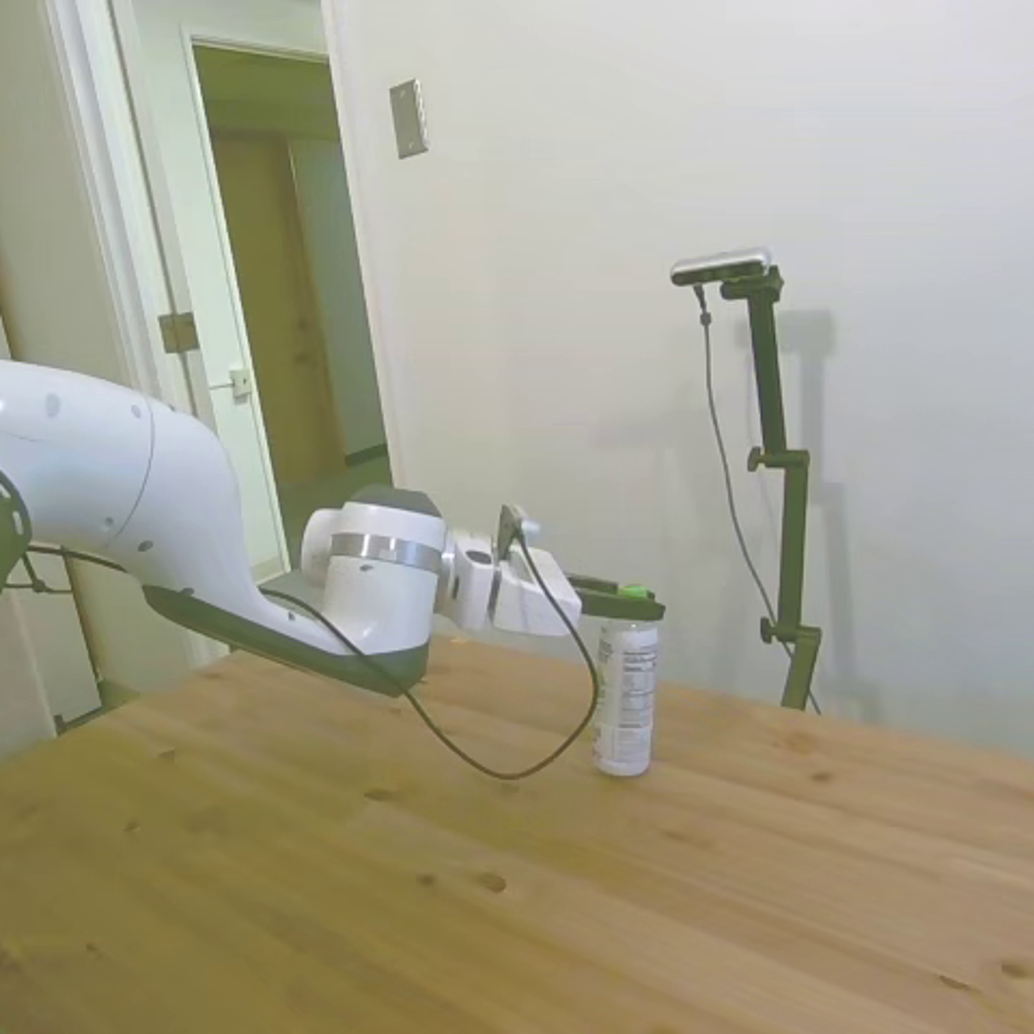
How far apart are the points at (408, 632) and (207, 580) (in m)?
0.18
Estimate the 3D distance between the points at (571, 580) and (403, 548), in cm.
22.6
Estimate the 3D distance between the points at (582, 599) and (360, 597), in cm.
23.2
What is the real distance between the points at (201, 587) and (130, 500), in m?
0.08
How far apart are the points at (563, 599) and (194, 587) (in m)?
0.32
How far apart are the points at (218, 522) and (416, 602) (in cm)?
19.0
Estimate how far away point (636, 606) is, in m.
0.82
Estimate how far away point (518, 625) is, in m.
0.74
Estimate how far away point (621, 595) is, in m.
0.82
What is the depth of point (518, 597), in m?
0.74
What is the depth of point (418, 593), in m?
0.70
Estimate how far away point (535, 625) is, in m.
0.74
